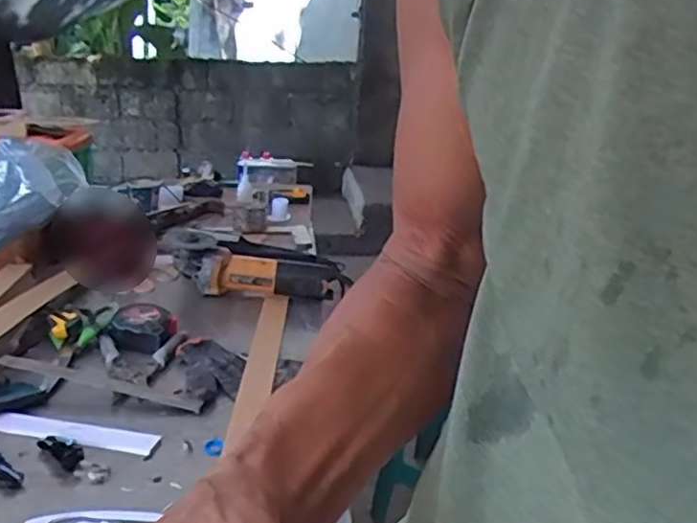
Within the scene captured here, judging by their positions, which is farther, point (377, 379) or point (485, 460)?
point (377, 379)

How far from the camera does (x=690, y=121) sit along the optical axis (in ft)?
0.618

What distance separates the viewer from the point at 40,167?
1.045 meters

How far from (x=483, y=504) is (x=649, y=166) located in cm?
14.6

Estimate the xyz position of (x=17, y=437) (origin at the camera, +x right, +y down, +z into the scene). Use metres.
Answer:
(-0.343, 0.183, 0.676)

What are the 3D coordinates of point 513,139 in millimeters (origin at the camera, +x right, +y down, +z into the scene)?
(59, -44, 253)

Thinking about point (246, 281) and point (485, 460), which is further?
point (246, 281)

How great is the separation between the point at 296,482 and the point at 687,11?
0.202m

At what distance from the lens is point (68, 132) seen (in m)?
1.418

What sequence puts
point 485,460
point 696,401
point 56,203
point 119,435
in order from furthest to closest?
point 56,203 → point 119,435 → point 485,460 → point 696,401

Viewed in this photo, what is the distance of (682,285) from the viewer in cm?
19.6

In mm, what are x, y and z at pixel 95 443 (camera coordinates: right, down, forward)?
(-263, 189, 682)

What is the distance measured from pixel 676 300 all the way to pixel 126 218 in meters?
1.320

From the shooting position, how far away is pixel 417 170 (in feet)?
1.178

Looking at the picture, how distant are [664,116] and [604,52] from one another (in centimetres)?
3.0

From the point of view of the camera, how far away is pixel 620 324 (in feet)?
0.673

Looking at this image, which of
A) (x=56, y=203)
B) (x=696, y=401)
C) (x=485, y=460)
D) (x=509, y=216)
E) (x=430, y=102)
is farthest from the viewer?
(x=56, y=203)

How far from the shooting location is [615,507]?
8.21 inches

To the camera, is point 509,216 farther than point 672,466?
Yes

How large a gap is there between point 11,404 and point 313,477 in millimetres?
574

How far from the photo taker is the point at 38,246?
44.27 inches

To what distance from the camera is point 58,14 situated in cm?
258.5

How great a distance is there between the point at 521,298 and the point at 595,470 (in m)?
0.067
